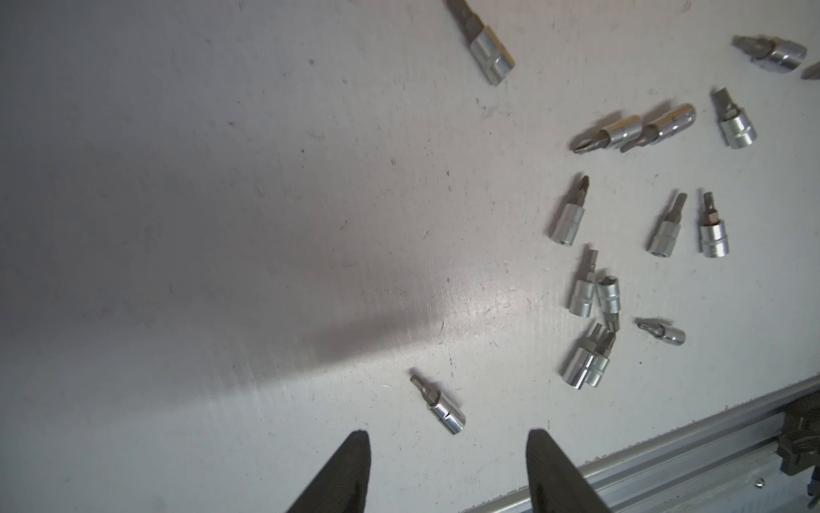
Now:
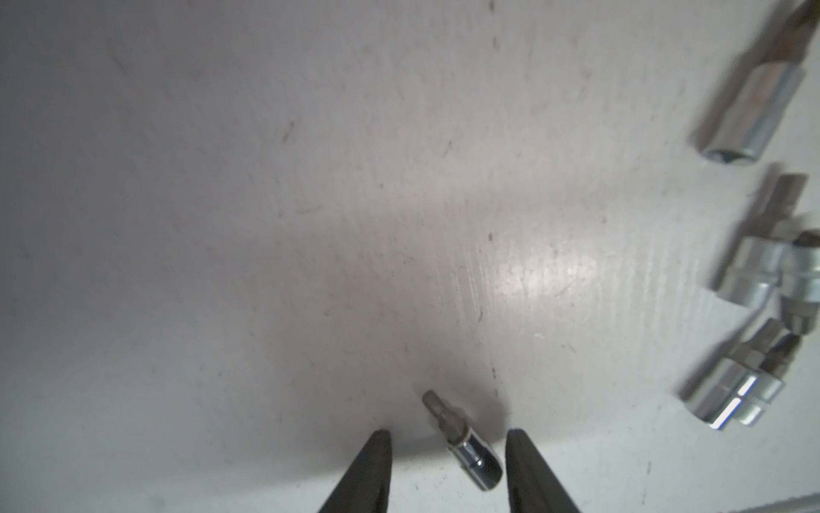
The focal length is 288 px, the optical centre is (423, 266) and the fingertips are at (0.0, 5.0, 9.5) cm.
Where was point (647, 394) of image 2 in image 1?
[541, 372]
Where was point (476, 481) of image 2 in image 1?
[448, 428]
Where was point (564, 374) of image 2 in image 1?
[492, 360]
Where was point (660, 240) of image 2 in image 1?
[537, 281]
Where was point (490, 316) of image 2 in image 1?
[448, 325]
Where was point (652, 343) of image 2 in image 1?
[540, 340]
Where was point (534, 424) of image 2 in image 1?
[477, 395]
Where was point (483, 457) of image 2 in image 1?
[452, 413]
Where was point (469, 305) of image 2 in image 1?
[436, 318]
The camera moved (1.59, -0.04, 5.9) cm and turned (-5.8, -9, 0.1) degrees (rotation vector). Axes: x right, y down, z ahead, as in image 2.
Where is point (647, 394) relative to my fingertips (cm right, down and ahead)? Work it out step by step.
Match in image 1: (541, 372)
Lens distortion: small
Without the rotation = (541, 372) rotated by (5.8, 9, -0.1) degrees = (593, 347)
Parallax in x = 593 - 647 = -54 px
Pixels from centre = 593 - 423 = 170 px
Depth = (focal length · move right - pixels from centre · move ahead) / parallax = (288 · 1.59 - 170 · 5.9) / (-54) = (457.92 - 1003) / (-54) = -545.08 / (-54) = 10.1 cm
Right of the camera ≈ 7.9 cm
Down from the camera ≈ 4.2 cm
From the fingertips = (right, down, depth) - fingertips = (7.9, 4.2, 10.1) - (0.0, 5.0, 9.5) = (7.9, -0.8, 0.6) cm
Would the fingertips close on that exact spot? no
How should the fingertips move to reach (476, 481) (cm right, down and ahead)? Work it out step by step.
Match in image 1: (448, 428)
Lens distortion: small
Without the rotation = (448, 428) rotated by (5.8, 9, -0.1) degrees = (492, 395)
Parallax in y = 395 - 481 = -86 px
Pixels from centre = 395 - 266 = 129 px
Depth = (focal length · move down - pixels from centre · move ahead) / parallax = (288 · (-0.04) - 129 · 5.9) / (-86) = (-11.52 - 761.1) / (-86) = -772.62 / (-86) = 9.0 cm
Right of the camera ≈ 1.6 cm
Down from the camera ≈ 6.3 cm
From the fingertips = (right, down, depth) - fingertips = (1.6, 6.3, 9.0) - (0.0, 5.0, 9.5) = (1.6, 1.3, -0.5) cm
Would the fingertips close on that exact spot? yes
